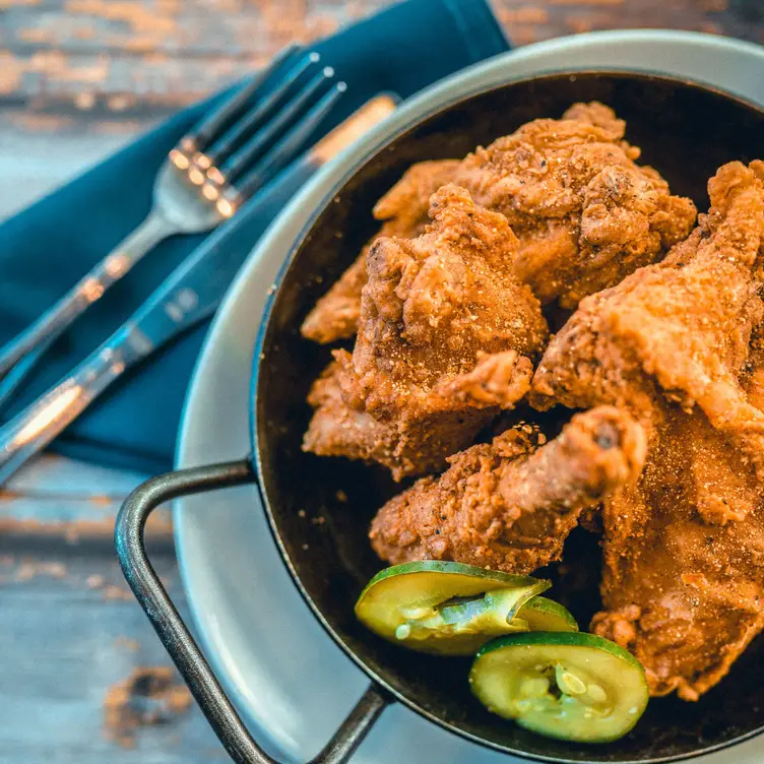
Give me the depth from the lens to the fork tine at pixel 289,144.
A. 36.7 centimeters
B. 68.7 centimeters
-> A.
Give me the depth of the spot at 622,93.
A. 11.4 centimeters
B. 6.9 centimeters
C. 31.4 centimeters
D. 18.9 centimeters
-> C.
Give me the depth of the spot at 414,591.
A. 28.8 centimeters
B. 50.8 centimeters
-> A.
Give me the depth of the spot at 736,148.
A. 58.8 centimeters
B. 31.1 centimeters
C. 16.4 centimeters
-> B.
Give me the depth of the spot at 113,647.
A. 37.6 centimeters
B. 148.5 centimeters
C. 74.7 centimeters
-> A.
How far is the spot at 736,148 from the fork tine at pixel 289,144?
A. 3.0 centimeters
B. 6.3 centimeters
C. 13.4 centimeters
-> C.
